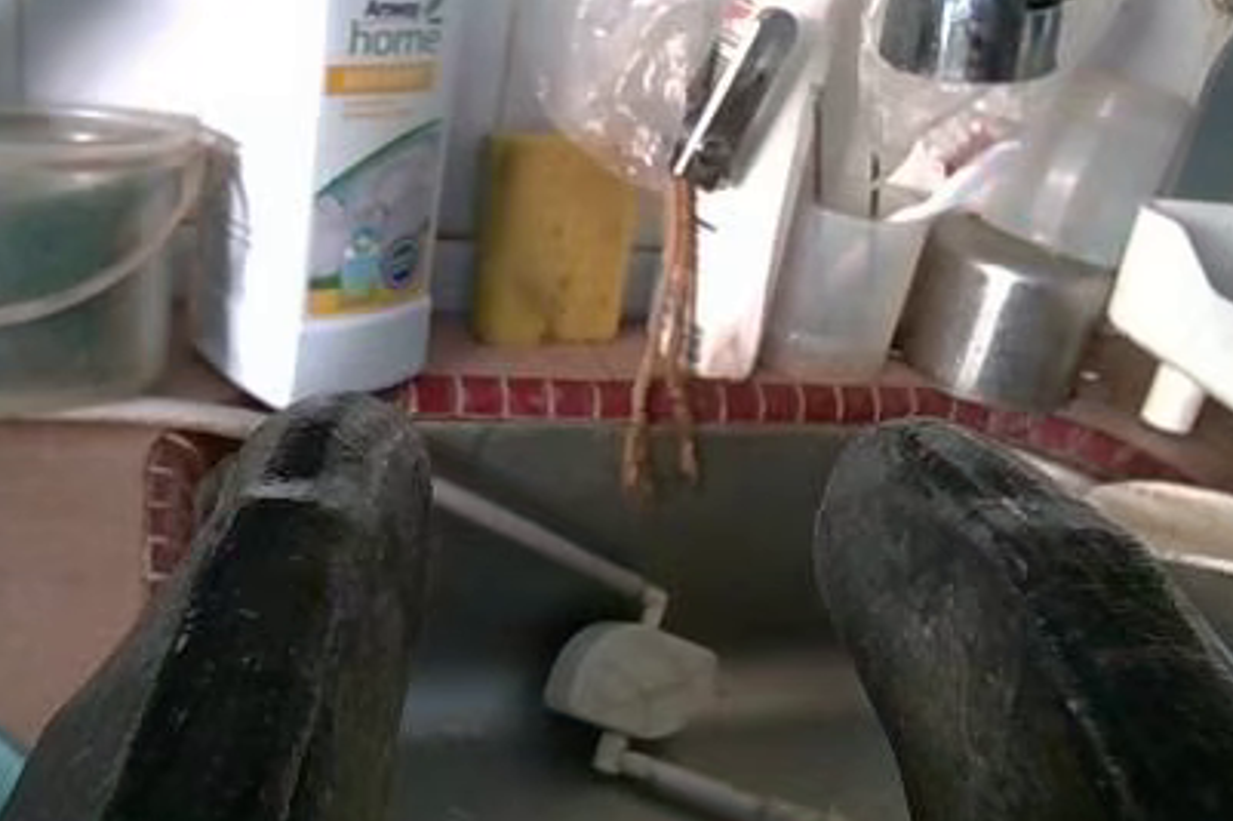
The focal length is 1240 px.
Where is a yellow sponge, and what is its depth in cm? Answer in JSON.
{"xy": [558, 222], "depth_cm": 53.1}
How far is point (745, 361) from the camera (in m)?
0.55
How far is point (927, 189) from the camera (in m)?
0.54
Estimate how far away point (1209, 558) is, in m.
0.46
